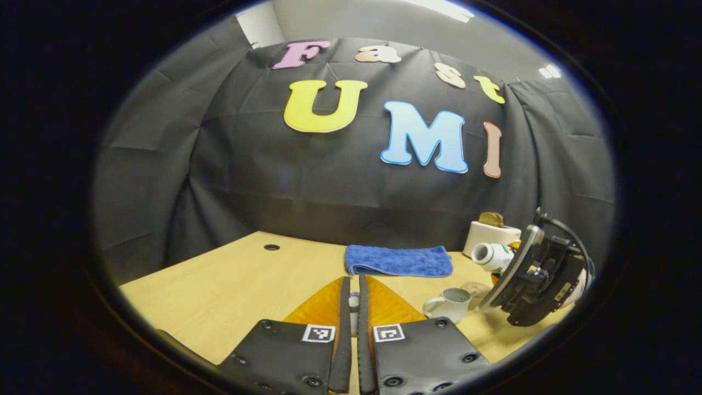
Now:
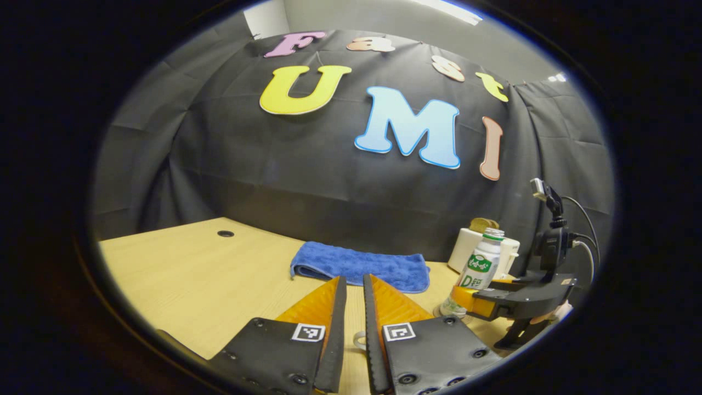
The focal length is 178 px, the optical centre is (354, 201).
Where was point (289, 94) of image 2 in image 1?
[313, 111]
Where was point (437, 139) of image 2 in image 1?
[448, 148]
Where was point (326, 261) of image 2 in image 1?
[373, 259]
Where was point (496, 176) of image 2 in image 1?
[497, 174]
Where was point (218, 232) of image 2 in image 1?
[264, 247]
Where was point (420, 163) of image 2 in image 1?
[436, 170]
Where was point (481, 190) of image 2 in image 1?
[486, 187]
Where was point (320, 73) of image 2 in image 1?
[338, 89]
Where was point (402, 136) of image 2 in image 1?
[420, 148]
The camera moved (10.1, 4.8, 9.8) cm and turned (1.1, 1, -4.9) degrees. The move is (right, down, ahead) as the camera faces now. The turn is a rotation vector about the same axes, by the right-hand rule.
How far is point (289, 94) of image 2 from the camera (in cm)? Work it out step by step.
Same point in image 1: (313, 111)
Lens distortion: too large to triangulate
Depth by eye ≈ 52.2 cm
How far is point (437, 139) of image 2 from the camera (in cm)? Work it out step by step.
Same point in image 1: (448, 148)
Lens distortion: too large to triangulate
Depth by eye ≈ 55.7 cm
